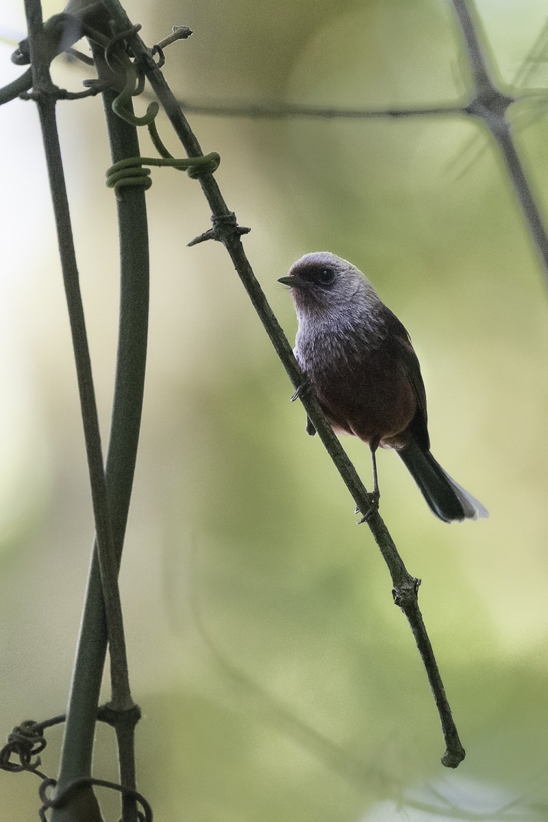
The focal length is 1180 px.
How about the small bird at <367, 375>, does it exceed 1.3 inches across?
Yes
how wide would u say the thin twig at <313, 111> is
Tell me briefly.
It measures about 0.2 inches.
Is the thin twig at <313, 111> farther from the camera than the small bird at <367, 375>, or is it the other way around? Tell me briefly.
Looks like the thin twig.
